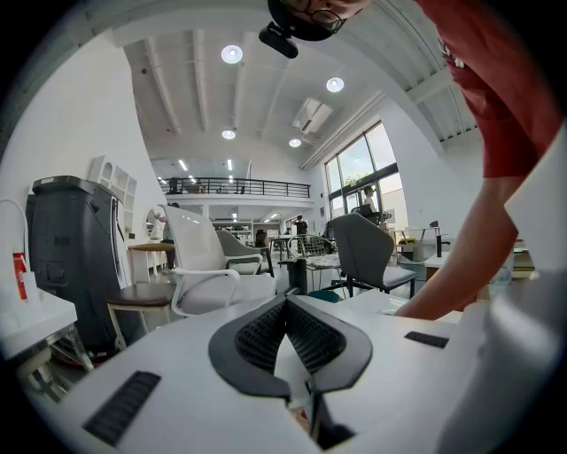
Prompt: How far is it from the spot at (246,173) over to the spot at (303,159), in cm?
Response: 262.4 centimetres.

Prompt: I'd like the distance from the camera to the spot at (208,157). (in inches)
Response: 171.1 inches.

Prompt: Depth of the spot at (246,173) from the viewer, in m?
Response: 5.205 metres.

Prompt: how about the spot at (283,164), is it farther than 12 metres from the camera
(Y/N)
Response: N.

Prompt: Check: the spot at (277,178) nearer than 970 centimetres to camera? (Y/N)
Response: Y.

